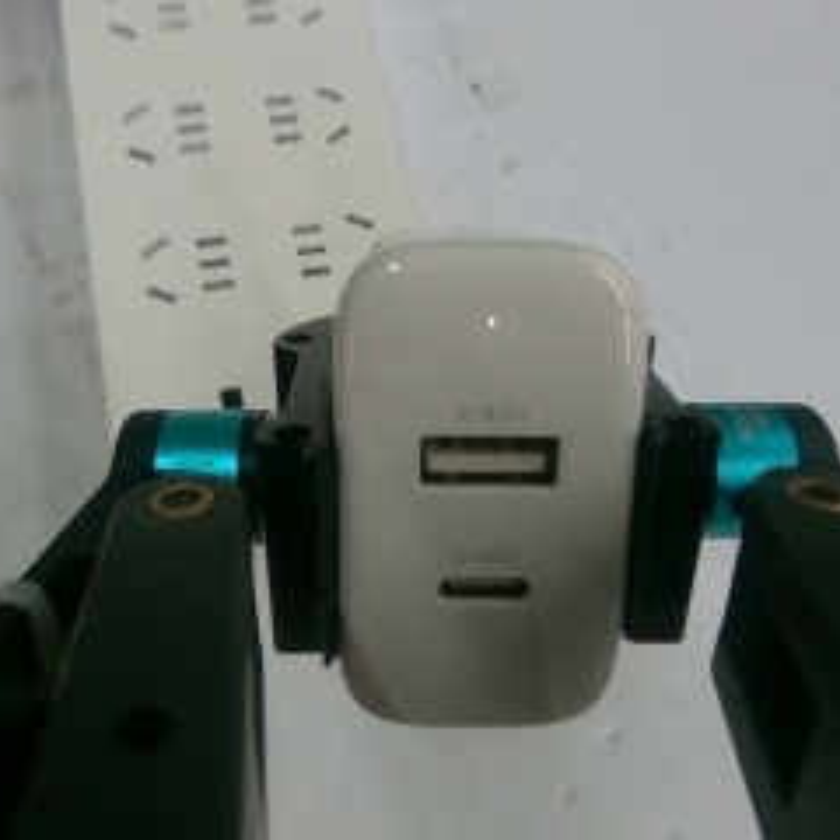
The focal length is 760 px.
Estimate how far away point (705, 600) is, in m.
0.216
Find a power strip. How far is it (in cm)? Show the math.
Position in the image: (239, 145)
Opposite edges: (85, 212), (405, 175)
Size in the image = sqrt((405 - 85)^2 + (212 - 175)^2) = 322 px
Physical size ≈ 8.6 cm
Depth = focal length * physical size / size in the image = 760 * 8.6 / 322 = 20.3 cm
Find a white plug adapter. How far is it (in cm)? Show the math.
Position in the image: (491, 327)
Opposite edges: (490, 243), (490, 722)
Size in the image = 722 - 243 = 479 px
Physical size ≈ 6.0 cm
Depth = focal length * physical size / size in the image = 760 * 6.0 / 479 = 9.5 cm
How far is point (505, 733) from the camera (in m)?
0.198
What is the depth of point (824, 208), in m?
0.266
